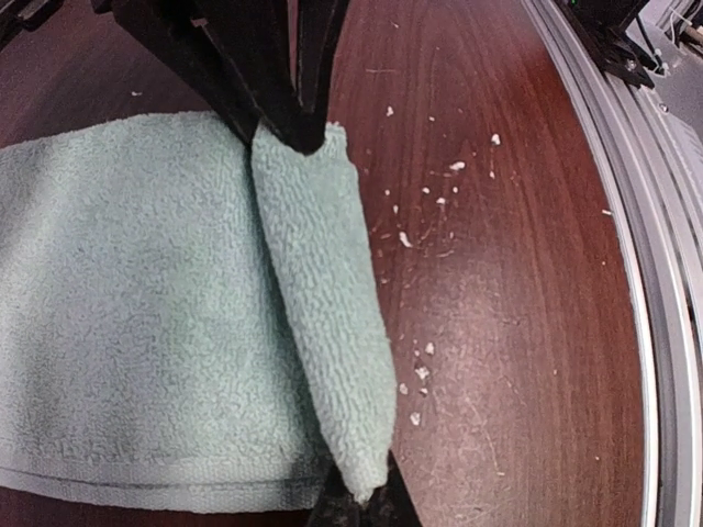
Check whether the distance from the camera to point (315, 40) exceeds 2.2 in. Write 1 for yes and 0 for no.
1
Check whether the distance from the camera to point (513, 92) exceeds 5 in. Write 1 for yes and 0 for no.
1
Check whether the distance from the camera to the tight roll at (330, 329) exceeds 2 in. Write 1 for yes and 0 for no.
1
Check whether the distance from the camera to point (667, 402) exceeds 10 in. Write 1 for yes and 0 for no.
0
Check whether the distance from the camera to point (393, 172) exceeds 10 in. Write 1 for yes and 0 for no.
0
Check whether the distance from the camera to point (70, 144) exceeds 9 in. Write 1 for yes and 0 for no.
0
